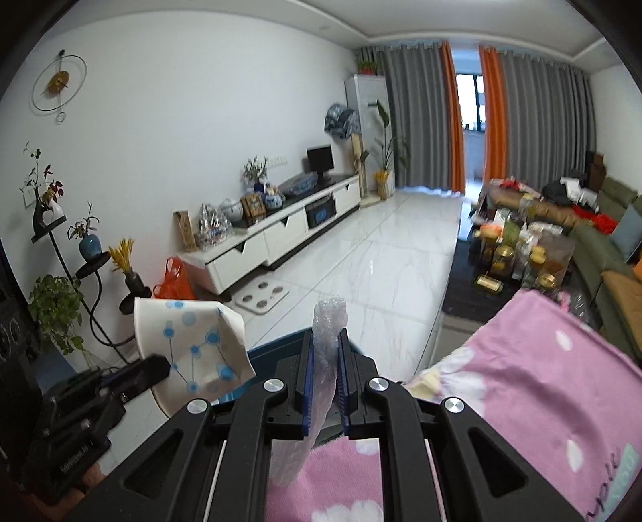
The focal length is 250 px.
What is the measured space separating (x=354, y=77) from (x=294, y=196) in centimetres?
211.6

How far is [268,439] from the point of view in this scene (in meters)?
0.06

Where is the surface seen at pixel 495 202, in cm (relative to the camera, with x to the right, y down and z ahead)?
(150.8, -65.6, 168.6)

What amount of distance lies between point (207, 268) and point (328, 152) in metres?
2.00

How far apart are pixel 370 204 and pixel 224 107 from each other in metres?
2.07

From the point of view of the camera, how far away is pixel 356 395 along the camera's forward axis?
0.247ft

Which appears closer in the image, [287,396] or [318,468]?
[287,396]

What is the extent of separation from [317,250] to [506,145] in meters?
3.17

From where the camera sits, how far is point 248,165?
74.04 inches

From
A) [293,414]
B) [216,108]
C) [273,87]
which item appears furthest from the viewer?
[273,87]

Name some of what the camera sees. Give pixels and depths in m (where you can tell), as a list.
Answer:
- cluttered coffee table (522, 249): 0.754 m
- pink blanket (542, 386)

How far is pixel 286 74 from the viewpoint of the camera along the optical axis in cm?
186.0

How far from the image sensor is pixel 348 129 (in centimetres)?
269.7

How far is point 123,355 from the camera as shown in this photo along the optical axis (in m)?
1.23

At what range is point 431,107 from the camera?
268.0cm

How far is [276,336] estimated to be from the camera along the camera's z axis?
1.32 m

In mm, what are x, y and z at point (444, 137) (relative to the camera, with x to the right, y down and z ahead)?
(1780, -2057, 2851)

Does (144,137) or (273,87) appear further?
(273,87)
